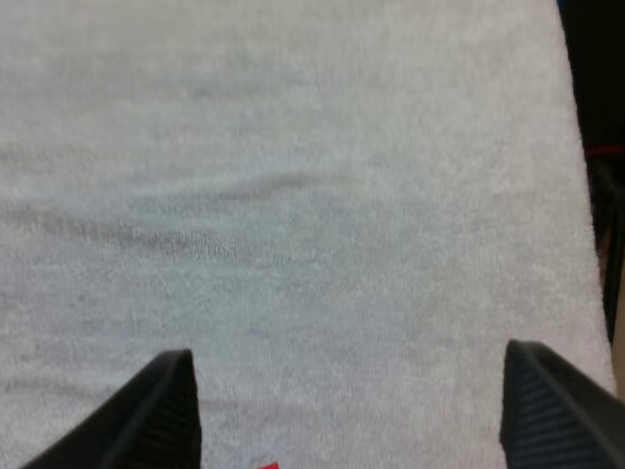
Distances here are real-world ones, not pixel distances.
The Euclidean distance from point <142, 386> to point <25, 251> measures 0.387 m.
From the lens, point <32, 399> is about 0.399 m away.
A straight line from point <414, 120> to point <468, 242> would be 0.109 m long.
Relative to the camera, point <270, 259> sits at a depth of 0.444 m.
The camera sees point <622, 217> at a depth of 0.913 m.
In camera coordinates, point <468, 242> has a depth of 0.446 m.
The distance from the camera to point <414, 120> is 0.502 m.
